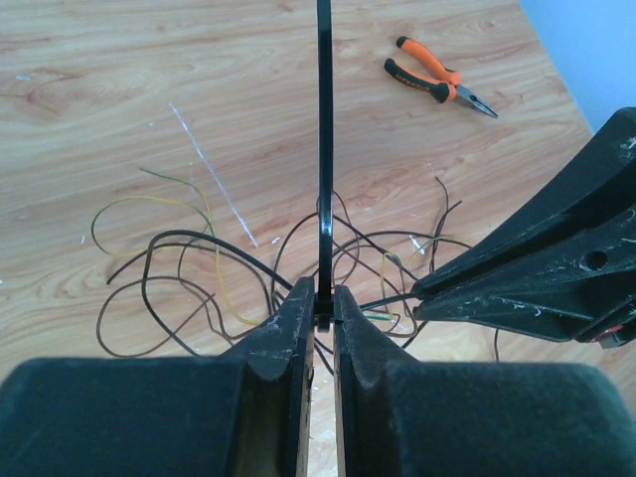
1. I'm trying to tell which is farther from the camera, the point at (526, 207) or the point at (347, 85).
The point at (347, 85)
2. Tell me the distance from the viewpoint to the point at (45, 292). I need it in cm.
30.6 centimeters
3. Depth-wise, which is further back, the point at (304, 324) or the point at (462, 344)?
The point at (462, 344)
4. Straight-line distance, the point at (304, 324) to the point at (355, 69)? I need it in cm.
43.6 centimeters
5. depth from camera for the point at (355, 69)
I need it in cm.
46.8 centimeters
